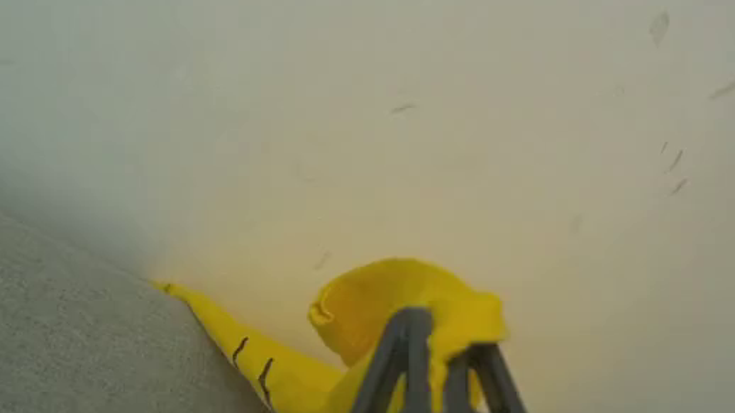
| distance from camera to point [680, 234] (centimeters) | 47.1 |
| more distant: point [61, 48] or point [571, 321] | point [571, 321] |
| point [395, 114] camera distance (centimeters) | 43.4 |
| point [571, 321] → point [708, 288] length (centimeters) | 10.6 |
